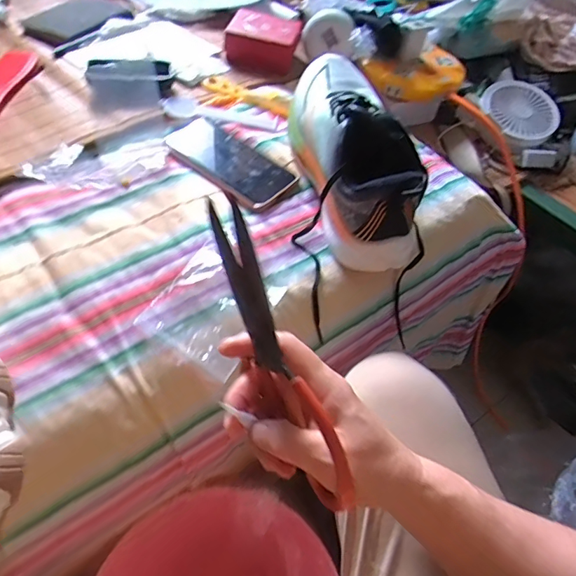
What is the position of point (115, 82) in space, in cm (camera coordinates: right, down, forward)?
(-20.6, -24.7, 57.7)

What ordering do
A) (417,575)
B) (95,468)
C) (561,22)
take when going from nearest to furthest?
(417,575) < (95,468) < (561,22)

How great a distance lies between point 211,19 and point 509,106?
54.5cm

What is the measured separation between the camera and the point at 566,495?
602 millimetres

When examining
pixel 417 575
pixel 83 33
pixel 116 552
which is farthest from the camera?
pixel 83 33

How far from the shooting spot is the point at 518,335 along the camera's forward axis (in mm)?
1129

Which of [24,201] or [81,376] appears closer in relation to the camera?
[81,376]

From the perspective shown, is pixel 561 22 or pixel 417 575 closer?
pixel 417 575

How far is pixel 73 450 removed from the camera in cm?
40.0

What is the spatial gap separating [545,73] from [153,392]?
84.7cm

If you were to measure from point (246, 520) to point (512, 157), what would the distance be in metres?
0.65

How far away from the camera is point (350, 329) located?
536 millimetres

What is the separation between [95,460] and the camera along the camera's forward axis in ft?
1.34

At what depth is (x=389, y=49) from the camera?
78.6cm

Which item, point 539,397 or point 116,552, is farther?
point 539,397

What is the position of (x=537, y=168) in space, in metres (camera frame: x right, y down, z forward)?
(0.398, -0.191, 0.768)

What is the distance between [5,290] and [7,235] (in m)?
0.07

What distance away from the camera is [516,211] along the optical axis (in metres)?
0.74

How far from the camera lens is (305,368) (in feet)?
1.01

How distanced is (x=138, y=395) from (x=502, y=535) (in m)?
0.30

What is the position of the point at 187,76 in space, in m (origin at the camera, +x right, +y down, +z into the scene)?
(-0.148, -0.312, 0.707)

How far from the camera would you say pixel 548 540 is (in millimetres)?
306

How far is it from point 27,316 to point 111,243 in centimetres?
10.6
